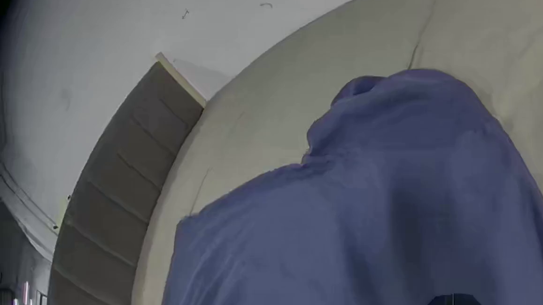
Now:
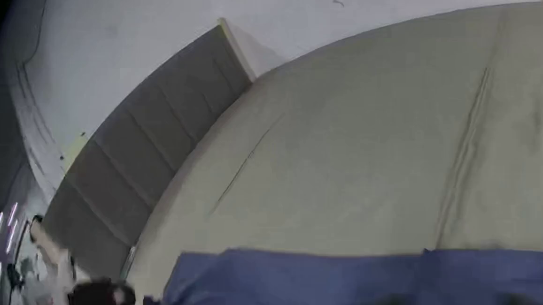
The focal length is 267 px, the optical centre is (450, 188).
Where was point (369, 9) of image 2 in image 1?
[300, 3]
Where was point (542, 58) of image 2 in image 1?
[484, 22]
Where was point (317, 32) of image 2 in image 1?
[254, 40]
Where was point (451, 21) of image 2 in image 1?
out of view
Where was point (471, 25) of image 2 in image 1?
out of view
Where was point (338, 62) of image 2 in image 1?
[270, 72]
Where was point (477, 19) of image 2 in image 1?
out of view
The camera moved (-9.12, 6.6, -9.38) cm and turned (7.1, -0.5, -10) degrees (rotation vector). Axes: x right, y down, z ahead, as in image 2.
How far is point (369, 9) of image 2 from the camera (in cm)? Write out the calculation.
Match in image 1: (300, 3)
Lens distortion: too large to triangulate
Estimated depth ≈ 88.8 cm
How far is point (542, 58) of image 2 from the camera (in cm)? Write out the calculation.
Match in image 1: (484, 22)
Lens distortion: too large to triangulate
Estimated depth ≈ 48.5 cm
